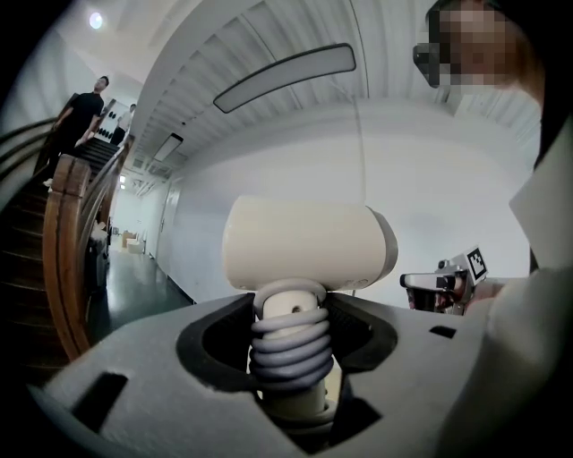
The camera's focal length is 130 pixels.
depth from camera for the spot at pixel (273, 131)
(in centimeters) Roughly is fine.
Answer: 139
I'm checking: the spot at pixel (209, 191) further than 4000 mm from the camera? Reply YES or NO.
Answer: NO
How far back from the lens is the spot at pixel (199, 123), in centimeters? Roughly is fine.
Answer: 154
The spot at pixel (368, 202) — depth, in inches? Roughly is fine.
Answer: 33
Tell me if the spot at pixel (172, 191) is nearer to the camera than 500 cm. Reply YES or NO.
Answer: YES
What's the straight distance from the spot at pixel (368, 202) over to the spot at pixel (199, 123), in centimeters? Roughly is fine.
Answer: 246
